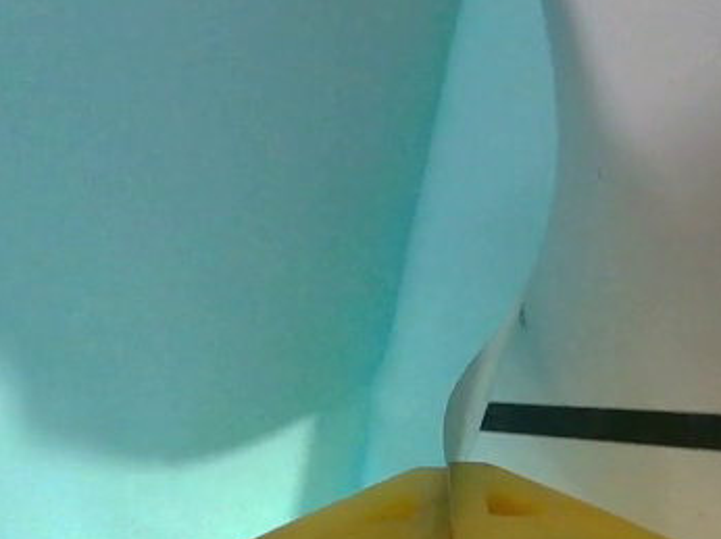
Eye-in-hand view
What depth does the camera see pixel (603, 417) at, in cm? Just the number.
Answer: 10
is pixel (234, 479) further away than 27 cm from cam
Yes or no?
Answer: no
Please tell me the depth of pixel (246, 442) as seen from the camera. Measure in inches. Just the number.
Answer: 5
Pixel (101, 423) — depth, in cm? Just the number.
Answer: 11
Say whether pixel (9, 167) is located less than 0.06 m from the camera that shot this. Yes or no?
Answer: no
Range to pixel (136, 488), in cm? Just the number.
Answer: 11
